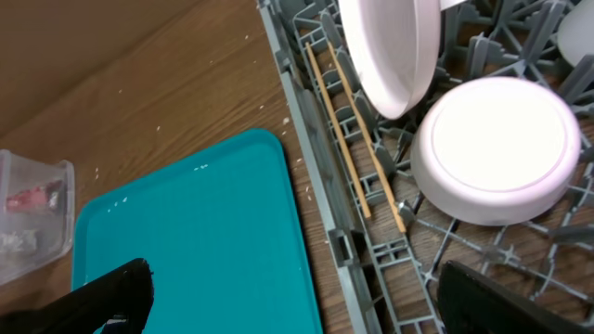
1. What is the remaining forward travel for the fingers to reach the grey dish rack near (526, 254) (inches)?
~5.2 in.
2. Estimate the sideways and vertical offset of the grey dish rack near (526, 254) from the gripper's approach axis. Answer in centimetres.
Right: 19.9 cm; down: 10.5 cm.
